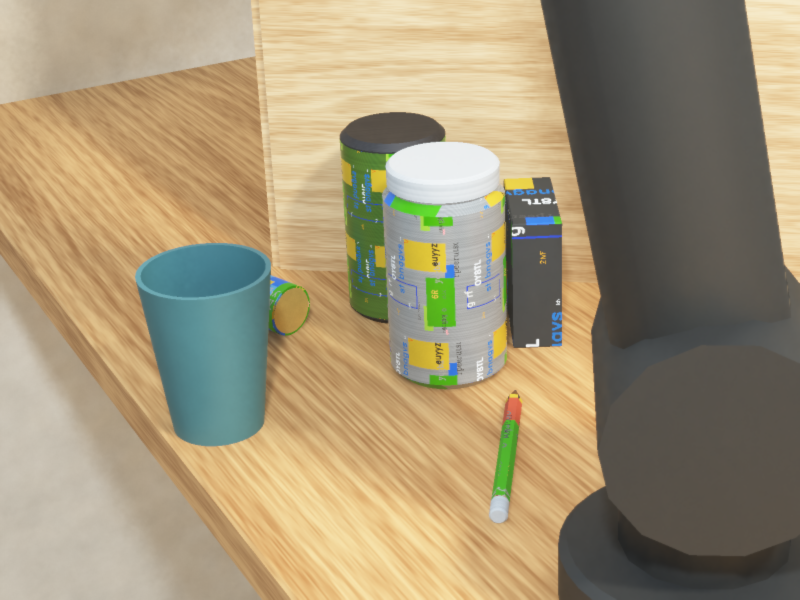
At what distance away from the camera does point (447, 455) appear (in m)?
0.88

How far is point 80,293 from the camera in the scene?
1090 mm

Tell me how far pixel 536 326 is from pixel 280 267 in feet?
0.70

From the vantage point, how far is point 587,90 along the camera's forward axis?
62.3cm

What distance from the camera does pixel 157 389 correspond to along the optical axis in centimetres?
96.4

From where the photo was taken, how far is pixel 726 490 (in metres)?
0.66

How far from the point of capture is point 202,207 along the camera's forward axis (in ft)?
4.00

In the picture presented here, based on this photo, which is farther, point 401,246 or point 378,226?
point 378,226

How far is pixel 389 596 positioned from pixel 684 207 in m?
0.25

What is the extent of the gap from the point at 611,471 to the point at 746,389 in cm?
6.5

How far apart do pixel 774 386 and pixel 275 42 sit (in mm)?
502

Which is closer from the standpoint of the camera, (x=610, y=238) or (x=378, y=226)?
(x=610, y=238)

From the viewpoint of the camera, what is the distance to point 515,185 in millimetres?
1011

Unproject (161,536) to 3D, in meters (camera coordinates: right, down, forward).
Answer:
(-0.254, 0.252, 1.719)

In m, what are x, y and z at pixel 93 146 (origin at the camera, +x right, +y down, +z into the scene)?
(-0.256, -0.128, 1.351)

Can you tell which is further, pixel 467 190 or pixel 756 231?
pixel 467 190

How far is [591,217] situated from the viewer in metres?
0.66
